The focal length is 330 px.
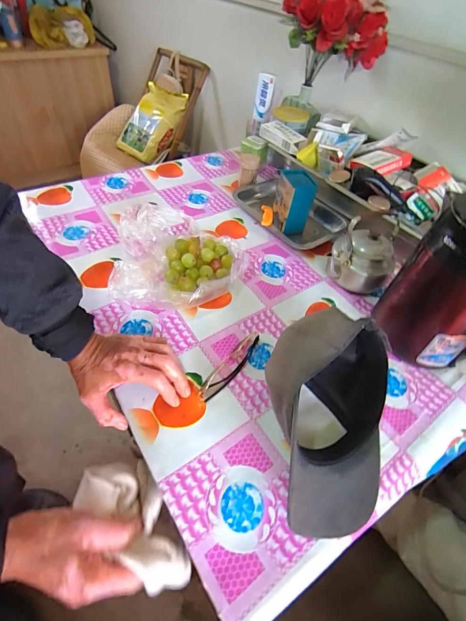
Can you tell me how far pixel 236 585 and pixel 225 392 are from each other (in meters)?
0.211

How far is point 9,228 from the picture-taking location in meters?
0.364

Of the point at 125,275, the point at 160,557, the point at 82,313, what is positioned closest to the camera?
the point at 160,557

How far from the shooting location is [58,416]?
4.081 ft

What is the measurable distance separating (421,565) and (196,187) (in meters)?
1.147

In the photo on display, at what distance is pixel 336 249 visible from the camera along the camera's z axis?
0.634 metres

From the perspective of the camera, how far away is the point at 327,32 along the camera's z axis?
2.281ft

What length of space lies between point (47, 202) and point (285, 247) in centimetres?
56.6

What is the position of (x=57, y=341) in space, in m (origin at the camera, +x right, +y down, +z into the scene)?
(-0.230, 0.039, 0.437)

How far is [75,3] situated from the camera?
1.859 metres

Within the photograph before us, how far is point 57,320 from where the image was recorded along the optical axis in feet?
1.428

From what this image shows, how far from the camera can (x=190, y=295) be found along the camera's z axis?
540mm

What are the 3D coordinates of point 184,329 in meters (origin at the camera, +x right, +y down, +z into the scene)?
(-0.081, 0.029, 0.561)

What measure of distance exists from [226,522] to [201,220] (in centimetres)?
59.0

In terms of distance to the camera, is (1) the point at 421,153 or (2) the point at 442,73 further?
(1) the point at 421,153

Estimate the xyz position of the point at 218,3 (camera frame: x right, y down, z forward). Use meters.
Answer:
(-0.057, -1.180, 1.185)

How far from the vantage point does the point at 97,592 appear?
0.347 metres

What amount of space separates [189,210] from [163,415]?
51.2 centimetres

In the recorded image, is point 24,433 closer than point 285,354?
No

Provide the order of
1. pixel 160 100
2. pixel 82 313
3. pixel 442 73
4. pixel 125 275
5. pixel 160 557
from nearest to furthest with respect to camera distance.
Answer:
1. pixel 160 557
2. pixel 82 313
3. pixel 125 275
4. pixel 442 73
5. pixel 160 100

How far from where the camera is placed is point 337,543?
1.301 ft

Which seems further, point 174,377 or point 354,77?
point 354,77

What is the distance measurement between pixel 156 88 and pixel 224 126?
1.261ft
